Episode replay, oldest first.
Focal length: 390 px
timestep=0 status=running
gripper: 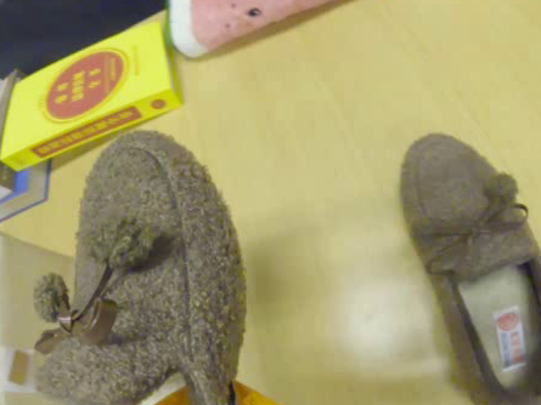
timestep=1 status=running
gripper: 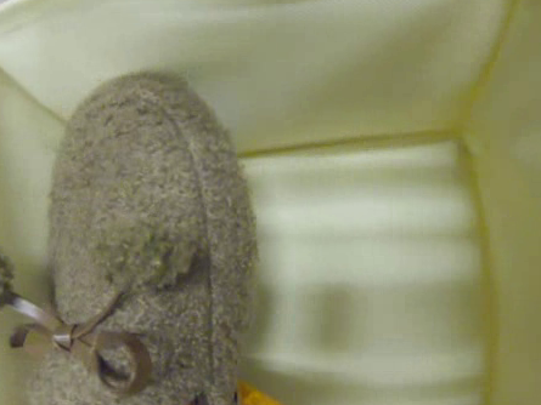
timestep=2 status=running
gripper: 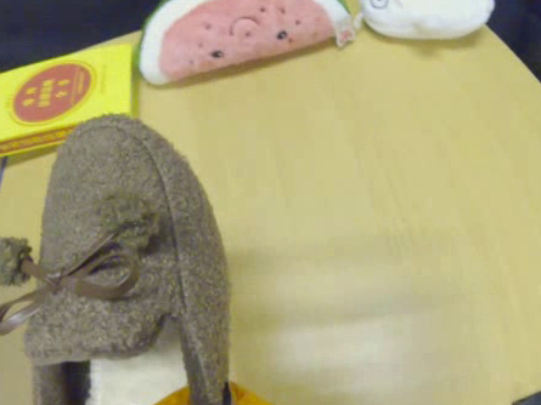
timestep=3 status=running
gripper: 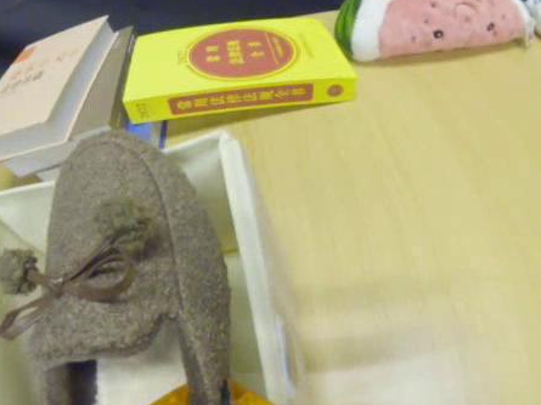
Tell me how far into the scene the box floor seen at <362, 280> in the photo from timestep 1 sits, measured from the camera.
179 millimetres.

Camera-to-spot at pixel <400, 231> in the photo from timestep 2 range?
394 millimetres.

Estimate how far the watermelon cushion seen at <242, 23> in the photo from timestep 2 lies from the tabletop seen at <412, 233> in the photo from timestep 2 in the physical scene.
360 millimetres.

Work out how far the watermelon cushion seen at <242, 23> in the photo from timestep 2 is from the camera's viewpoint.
460 millimetres.

